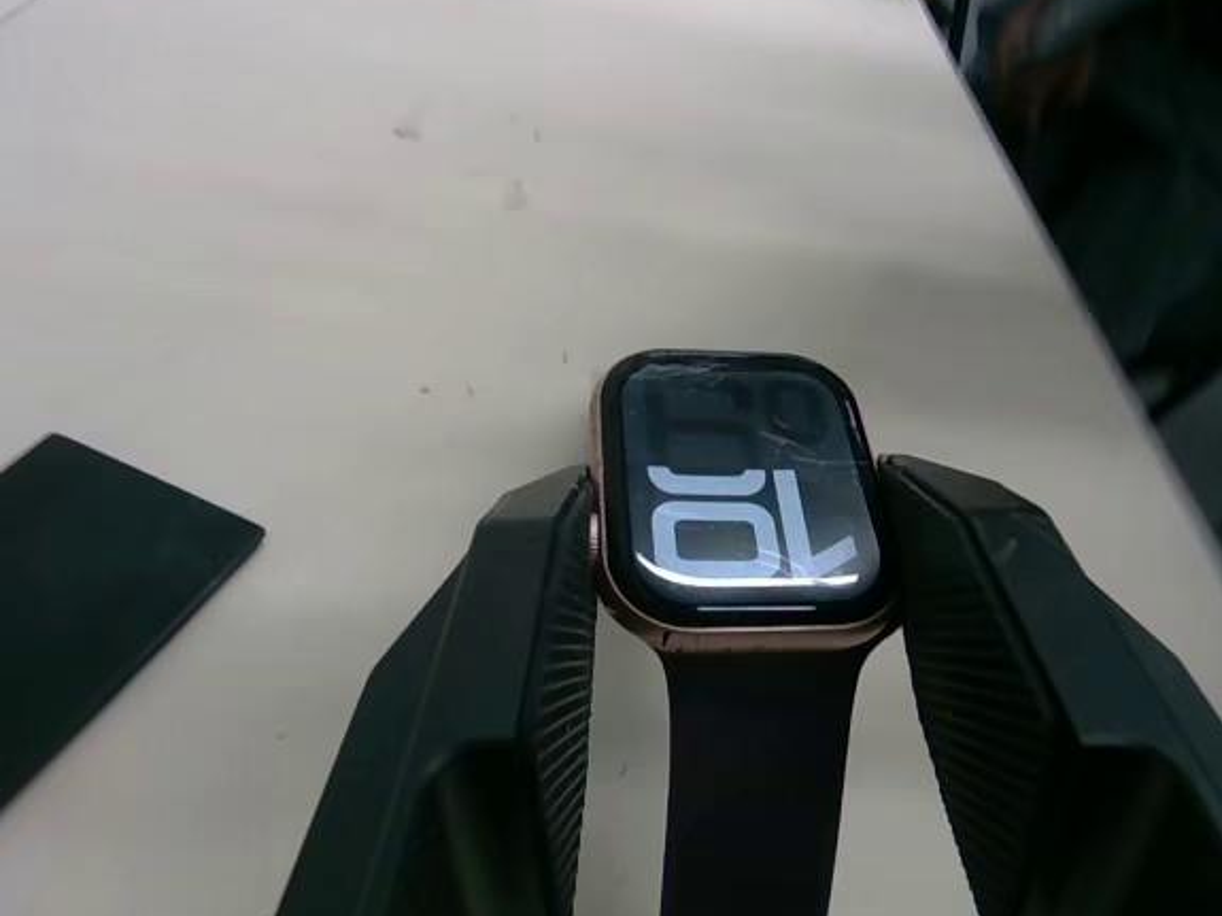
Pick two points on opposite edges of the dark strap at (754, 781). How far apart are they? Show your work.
Actual size ≈ 1.8 cm
Edge pixels: (669, 782), (843, 781)
Apparent size = √((843 − 669)² + (782 − 781)²) = 174 px
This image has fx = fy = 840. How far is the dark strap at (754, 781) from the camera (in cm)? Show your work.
Depth = focal length × actual size ÷ apparent size = 840 × 1.8 ÷ 174 = 8.7 cm
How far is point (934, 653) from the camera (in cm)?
8.3
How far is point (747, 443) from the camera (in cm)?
9.9
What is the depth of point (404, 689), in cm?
6.4
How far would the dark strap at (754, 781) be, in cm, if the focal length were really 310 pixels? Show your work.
Depth = focal length × actual size ÷ apparent size = 310 × 1.8 ÷ 174 = 3.2 cm
